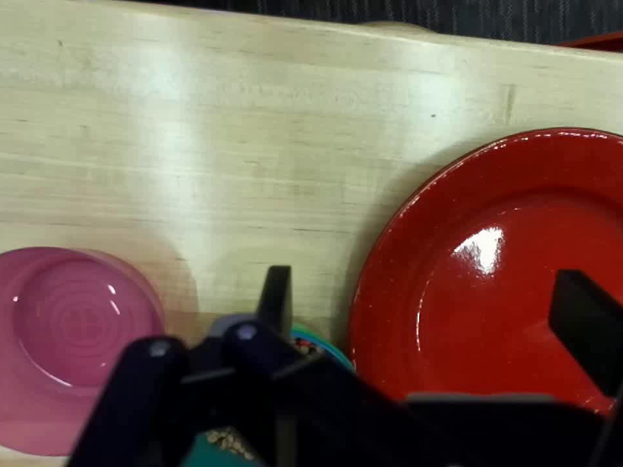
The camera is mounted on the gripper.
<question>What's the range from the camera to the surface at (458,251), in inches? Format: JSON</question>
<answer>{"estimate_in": 12.1}</answer>
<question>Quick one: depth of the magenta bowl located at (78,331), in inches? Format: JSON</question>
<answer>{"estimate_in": 12.1}</answer>
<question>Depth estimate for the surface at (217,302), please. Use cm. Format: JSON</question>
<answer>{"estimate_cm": 31.0}</answer>
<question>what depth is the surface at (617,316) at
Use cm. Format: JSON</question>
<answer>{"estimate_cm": 12.2}</answer>
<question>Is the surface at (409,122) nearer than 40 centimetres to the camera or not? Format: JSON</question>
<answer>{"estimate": true}</answer>
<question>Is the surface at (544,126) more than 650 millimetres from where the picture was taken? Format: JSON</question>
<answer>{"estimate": false}</answer>
